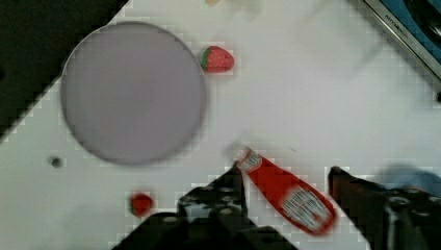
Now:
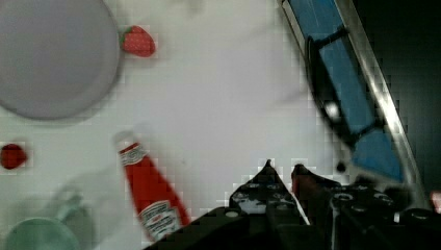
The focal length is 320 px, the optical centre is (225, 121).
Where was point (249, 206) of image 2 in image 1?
on the gripper
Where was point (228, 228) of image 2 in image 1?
on the gripper
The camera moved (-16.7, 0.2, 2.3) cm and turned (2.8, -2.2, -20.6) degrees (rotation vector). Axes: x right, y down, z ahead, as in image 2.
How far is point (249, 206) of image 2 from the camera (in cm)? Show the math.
In image 1: it moves with the camera, so can't triangulate
Depth by eye ≈ 11.7 cm
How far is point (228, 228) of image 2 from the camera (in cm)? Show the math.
In image 1: it moves with the camera, so can't triangulate
Depth by eye ≈ 10.1 cm
